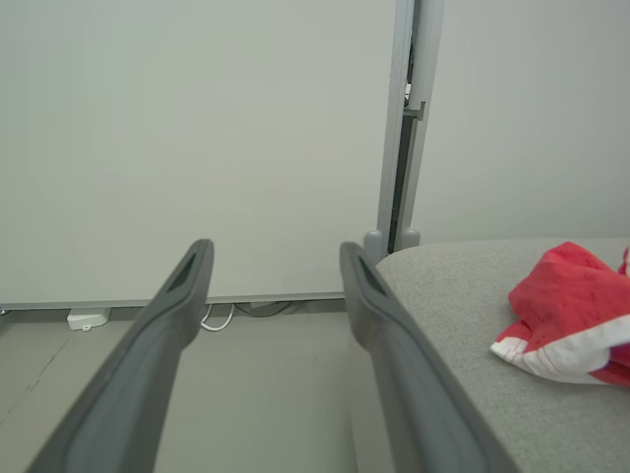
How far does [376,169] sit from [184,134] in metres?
0.380

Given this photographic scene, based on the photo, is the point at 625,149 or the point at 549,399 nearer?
the point at 549,399

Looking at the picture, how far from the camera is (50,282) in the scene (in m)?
0.701

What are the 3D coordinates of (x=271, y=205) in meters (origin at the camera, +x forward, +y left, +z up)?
(0.669, 0.093, 0.065)

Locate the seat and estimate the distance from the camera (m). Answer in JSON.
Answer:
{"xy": [452, 296], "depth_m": 0.340}

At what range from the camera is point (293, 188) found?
2.152 ft

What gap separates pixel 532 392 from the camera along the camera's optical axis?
0.771 ft

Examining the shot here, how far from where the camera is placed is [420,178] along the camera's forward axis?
677 mm

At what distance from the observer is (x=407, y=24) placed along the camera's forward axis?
1.792 ft

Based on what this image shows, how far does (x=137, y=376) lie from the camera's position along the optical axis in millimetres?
59

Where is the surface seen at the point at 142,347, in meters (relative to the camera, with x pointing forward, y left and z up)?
(0.064, 0.036, -0.023)

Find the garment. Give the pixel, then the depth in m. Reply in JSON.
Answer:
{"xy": [604, 316], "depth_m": 0.213}

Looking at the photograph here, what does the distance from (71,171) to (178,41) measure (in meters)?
0.336

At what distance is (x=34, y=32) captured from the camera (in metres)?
0.478

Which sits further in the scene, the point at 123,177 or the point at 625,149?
the point at 625,149

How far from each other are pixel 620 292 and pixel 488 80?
51.0 centimetres

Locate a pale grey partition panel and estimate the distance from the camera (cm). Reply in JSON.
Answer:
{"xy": [124, 131], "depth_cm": 56.9}

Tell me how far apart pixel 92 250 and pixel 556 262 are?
0.803m

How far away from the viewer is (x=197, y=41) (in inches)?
20.42

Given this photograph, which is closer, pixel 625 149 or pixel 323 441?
pixel 323 441
